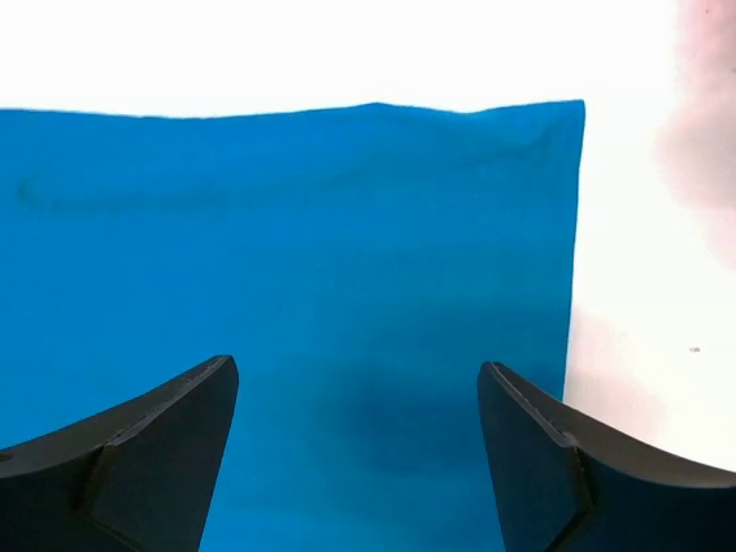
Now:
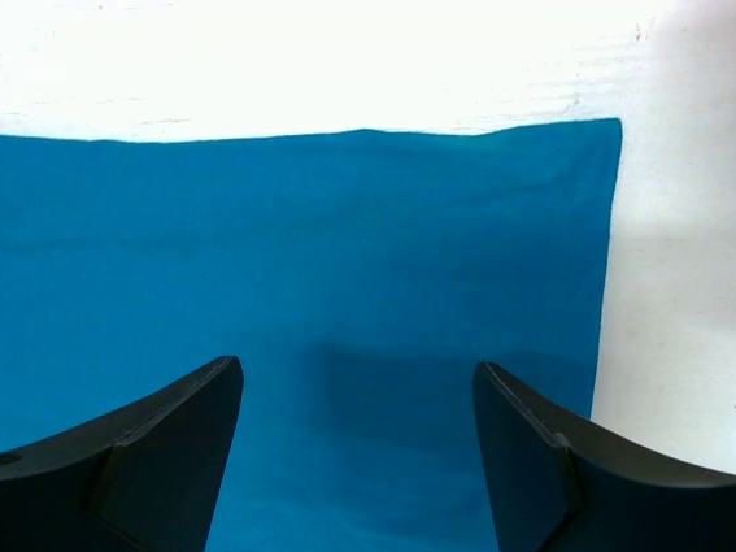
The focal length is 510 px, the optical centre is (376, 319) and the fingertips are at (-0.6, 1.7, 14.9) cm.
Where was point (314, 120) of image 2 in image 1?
[321, 95]
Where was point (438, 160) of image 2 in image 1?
[435, 131]
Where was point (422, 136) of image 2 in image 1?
[423, 110]
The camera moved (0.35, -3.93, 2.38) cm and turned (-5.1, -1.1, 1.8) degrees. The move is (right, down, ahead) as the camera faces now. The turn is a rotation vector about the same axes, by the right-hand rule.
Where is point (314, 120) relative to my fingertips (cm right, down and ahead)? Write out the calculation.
Same point in image 1: (321, 95)
Lens distortion: small
With the camera's turn undone = (321, 95) rotated by (5.1, 1.1, -1.8) degrees = (321, 41)
Parallax in y = 41 - 120 = -79 px
Pixels from centre = 41 - 319 = -278 px
Depth = (focal length * move down - pixels from centre * move ahead) / parallax = (510 * (-3.93) - (-278) * 2.38) / (-79) = (-2004.3 - (-661.64)) / (-79) = -1342.66 / (-79) = 17.0 cm
Right of the camera = (x - centre x) * depth / focal length = (314 - 376) * 17.0 / 510 = -2.1 cm
Down from the camera = (y - centre y) * depth / focal length = (120 - 319) * 17.0 / 510 = -6.6 cm
From the fingertips = (right, down, depth) - fingertips = (-2.1, -6.6, 17.0) - (-0.6, 1.7, 14.9) = (-1.5, -8.3, 2.1) cm
Between the fingers? no
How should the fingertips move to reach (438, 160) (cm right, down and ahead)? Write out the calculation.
Same point in image 1: (435, 131)
Lens distortion: small
With the camera's turn undone = (435, 131) rotated by (5.1, 1.1, -1.8) degrees = (440, 75)
Parallax in y = 75 - 160 = -85 px
Pixels from centre = 75 - 319 = -244 px
Depth = (focal length * move down - pixels from centre * move ahead) / parallax = (510 * (-3.93) - (-244) * 2.38) / (-85) = (-2004.3 - (-580.72)) / (-85) = -1423.58 / (-85) = 16.7 cm
Right of the camera = (x - centre x) * depth / focal length = (438 - 376) * 16.7 / 510 = 2.0 cm
Down from the camera = (y - centre y) * depth / focal length = (160 - 319) * 16.7 / 510 = -5.2 cm
From the fingertips = (right, down, depth) - fingertips = (2.0, -5.2, 16.7) - (-0.6, 1.7, 14.9) = (2.6, -6.9, 1.8) cm
Between the fingers? no
